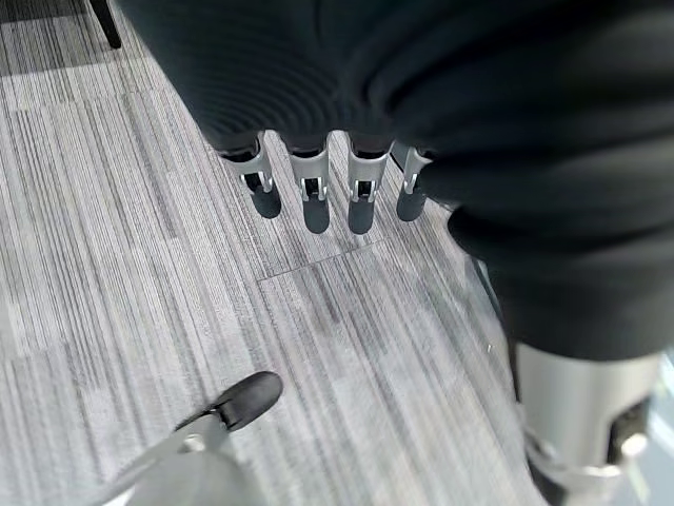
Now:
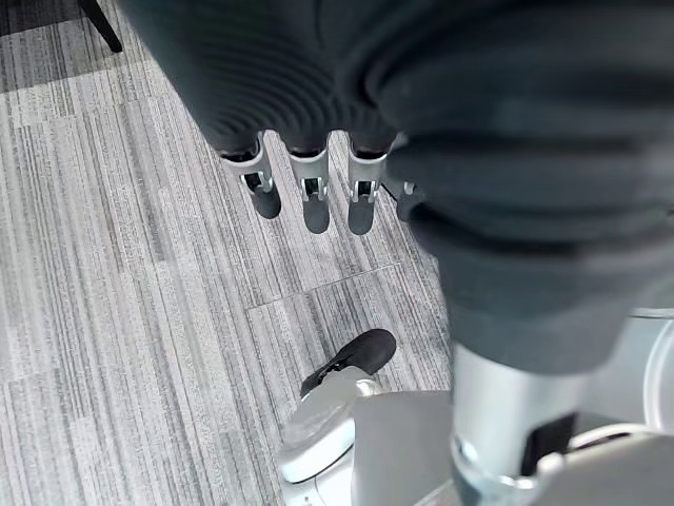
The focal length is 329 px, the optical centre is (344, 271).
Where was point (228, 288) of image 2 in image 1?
[239, 262]
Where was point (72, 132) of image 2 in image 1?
[73, 117]
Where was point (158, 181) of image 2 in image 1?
[165, 166]
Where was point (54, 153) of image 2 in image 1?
[54, 136]
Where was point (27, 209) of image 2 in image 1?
[27, 188]
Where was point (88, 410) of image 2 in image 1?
[104, 382]
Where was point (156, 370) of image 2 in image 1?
[174, 339]
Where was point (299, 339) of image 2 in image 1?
[309, 306]
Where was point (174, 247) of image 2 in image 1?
[185, 225]
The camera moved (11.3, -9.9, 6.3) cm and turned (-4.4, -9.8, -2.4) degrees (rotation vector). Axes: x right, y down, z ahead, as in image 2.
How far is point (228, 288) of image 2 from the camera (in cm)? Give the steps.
Match in image 1: (239, 262)
Lens distortion: small
With the camera's turn undone = (239, 262) rotated by (4.4, 9.8, 2.4) degrees = (299, 234)
Shift in x = 299 - 228 = 71 px
Pixels from centre = 299 - 344 = -45 px
Depth = (focal length * move right - pixels from centre * move ahead) / shift = (329 * 11.3 - (-45) * 6.3) / 71 = (3717.7 - (-283.5)) / 71 = 4001.2 / 71 = 56.4 cm
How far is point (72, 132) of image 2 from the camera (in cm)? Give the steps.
Match in image 1: (73, 117)
Lens distortion: small
With the camera's turn undone = (73, 117) rotated by (4.4, 9.8, 2.4) degrees = (155, 95)
Shift in x = 155 - 72 = 83 px
Pixels from centre = 155 - 344 = -189 px
Depth = (focal length * move right - pixels from centre * move ahead) / shift = (329 * 11.3 - (-189) * 6.3) / 83 = (3717.7 - (-1190.7)) / 83 = 4908.4 / 83 = 59.1 cm
